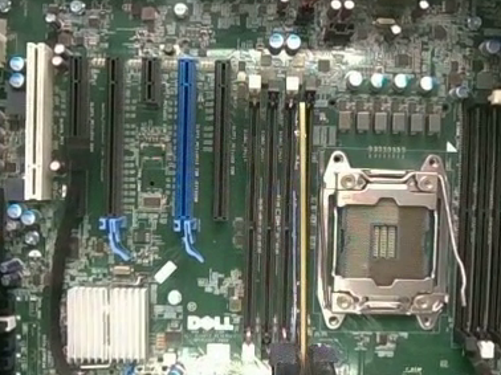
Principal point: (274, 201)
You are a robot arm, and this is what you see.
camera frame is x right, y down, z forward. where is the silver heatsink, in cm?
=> -9.5, 6.9, 29.8
